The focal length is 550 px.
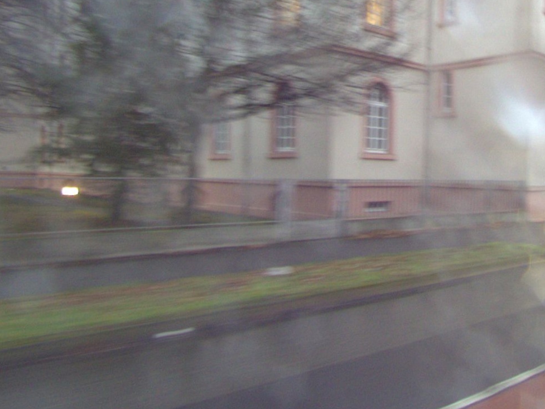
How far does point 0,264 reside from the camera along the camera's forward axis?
27.4 ft

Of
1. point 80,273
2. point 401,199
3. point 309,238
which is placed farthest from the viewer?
point 401,199

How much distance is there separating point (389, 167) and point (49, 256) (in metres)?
10.9

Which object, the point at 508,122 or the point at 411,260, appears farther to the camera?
the point at 508,122

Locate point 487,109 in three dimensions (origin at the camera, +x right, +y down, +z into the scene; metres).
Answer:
(6.55, -2.80, 16.10)

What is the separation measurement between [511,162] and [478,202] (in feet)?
5.35

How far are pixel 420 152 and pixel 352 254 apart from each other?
940 cm

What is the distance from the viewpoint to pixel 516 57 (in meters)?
15.2

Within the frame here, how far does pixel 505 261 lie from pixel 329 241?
10.9ft

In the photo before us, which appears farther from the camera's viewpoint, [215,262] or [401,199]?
[401,199]

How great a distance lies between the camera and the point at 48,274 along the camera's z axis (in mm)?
7950

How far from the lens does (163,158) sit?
1430cm

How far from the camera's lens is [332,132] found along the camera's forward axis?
51.1 feet

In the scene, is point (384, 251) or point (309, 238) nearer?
point (384, 251)

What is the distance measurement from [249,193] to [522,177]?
8.81 metres

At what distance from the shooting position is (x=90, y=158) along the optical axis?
13.8 metres

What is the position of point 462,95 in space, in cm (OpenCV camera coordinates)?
(603, -332, 1682)

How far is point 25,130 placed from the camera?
4069 cm

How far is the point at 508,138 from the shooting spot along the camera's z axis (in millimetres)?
15546

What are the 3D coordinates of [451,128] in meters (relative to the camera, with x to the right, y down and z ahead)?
(5.78, -2.36, 17.23)

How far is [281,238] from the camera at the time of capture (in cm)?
1069

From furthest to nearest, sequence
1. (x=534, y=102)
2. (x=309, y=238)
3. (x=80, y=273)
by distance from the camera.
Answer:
(x=534, y=102), (x=309, y=238), (x=80, y=273)

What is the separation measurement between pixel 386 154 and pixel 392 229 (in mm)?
5142
